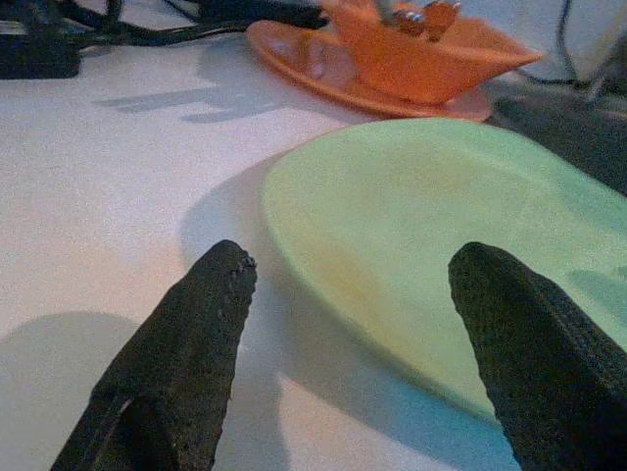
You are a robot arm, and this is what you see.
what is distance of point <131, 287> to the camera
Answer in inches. Roughly 5.3 inches from the viewpoint.
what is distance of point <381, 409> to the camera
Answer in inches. Roughly 4.7 inches from the viewpoint.
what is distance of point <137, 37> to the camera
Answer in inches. Roughly 12.2 inches from the viewpoint.
